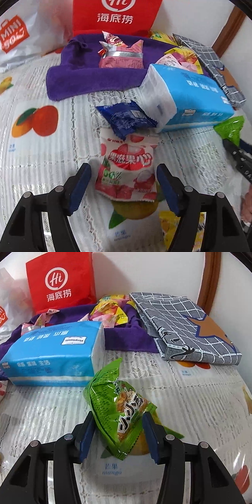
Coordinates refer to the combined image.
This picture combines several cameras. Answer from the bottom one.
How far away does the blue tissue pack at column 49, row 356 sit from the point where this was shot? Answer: Approx. 10.3 cm.
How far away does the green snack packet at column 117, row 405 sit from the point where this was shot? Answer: Approx. 9.5 cm.
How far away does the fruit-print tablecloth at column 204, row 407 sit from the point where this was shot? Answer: Approx. 13.5 cm.
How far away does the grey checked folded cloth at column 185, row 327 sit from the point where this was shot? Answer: Approx. 25.5 cm.
